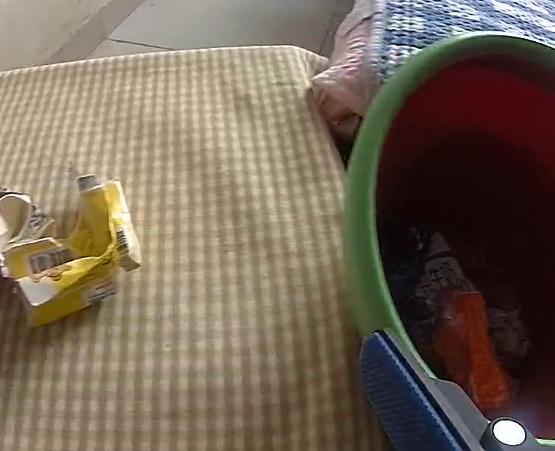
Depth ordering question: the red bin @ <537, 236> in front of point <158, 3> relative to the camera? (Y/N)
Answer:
Y
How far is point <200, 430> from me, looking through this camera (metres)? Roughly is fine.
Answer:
roughly 0.24 metres
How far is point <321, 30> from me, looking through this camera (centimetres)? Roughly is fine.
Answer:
roughly 129 centimetres
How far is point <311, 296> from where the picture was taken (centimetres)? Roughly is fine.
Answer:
roughly 29 centimetres
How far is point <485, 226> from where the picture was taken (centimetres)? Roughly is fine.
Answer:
roughly 40 centimetres
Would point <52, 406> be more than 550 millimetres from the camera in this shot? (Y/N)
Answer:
N
